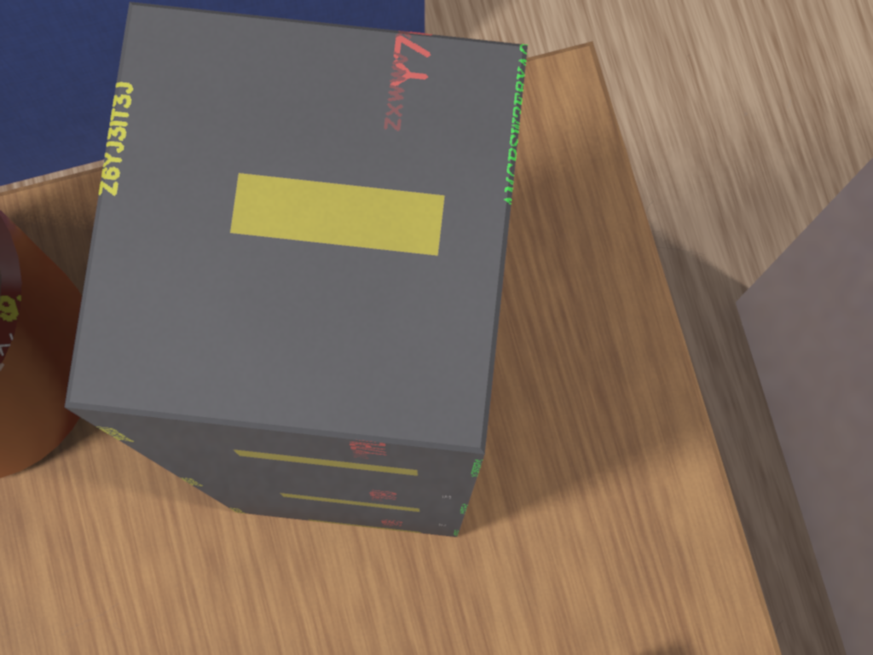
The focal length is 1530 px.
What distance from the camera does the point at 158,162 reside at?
0.242 meters

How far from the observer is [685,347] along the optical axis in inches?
18.08

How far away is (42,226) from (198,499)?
0.096 m

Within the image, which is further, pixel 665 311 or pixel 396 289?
pixel 665 311

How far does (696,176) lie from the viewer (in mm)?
1160

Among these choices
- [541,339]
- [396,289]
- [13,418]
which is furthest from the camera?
[541,339]

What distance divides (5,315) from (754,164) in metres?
0.879

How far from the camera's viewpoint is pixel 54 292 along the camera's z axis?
0.403 metres

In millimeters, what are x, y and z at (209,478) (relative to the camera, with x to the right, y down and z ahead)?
(-50, 33, 338)

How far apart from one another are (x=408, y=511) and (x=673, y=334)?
128 mm

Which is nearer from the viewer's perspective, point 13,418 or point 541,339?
point 13,418

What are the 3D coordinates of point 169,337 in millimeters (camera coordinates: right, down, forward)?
(-41, 2, 236)

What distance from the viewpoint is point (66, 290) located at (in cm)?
42.4

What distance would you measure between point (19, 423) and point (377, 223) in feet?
0.635

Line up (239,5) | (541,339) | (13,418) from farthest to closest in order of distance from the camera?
(239,5) > (541,339) > (13,418)

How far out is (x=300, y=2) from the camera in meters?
0.980

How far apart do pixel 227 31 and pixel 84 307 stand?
0.163ft

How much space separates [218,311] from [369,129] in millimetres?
37

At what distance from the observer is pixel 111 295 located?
23.7 cm

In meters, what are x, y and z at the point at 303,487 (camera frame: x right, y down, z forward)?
(-0.029, 0.035, 0.332)

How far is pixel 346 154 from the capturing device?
0.242 metres

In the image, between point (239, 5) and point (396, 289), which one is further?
point (239, 5)

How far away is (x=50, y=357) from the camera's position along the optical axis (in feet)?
1.305
